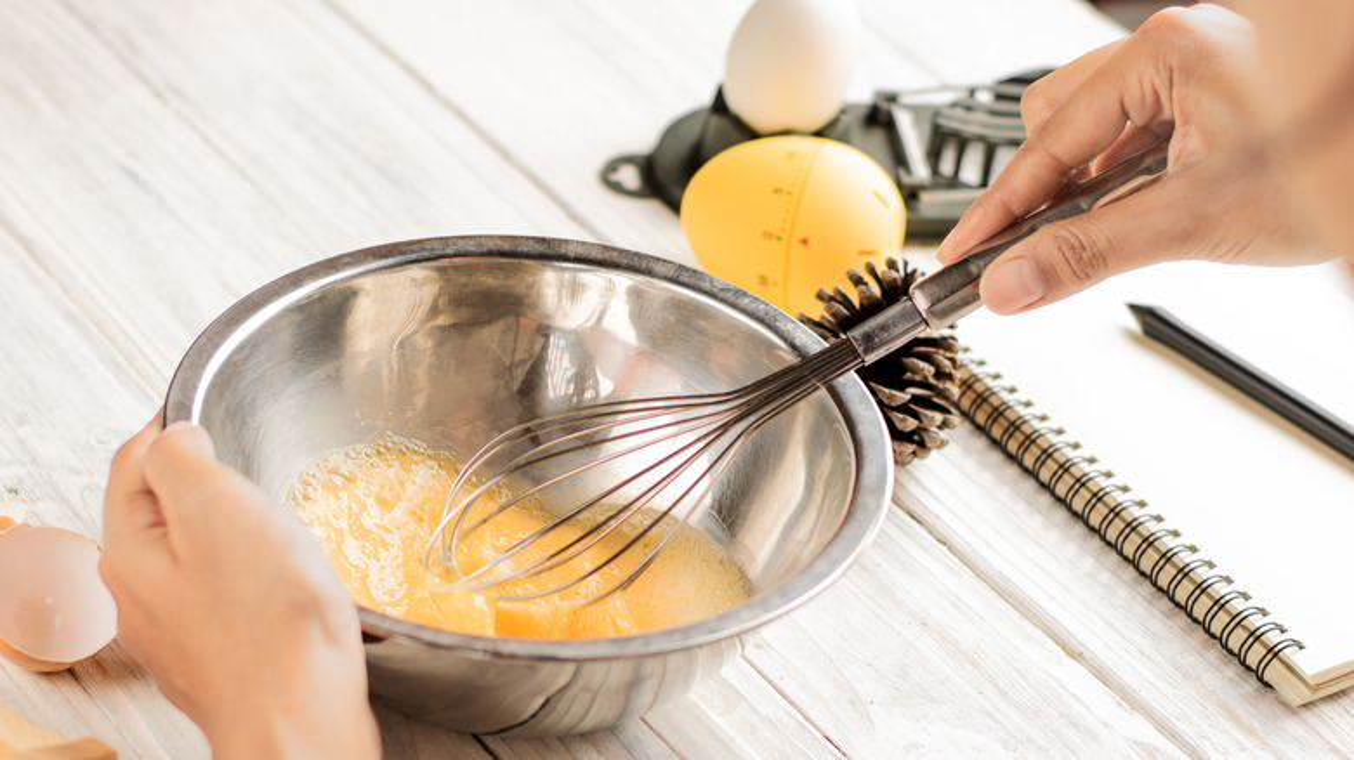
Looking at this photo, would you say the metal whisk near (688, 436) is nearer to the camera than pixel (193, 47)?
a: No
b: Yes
b
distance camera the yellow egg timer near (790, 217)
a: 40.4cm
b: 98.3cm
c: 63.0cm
c
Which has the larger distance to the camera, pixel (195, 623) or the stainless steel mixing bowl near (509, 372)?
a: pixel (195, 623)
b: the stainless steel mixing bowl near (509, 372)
b
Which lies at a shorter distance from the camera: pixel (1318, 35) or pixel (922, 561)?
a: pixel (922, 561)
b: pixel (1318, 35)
b
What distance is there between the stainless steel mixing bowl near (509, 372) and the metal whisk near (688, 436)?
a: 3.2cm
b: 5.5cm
b
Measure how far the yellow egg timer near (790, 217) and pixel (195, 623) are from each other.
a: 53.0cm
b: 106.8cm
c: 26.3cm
c
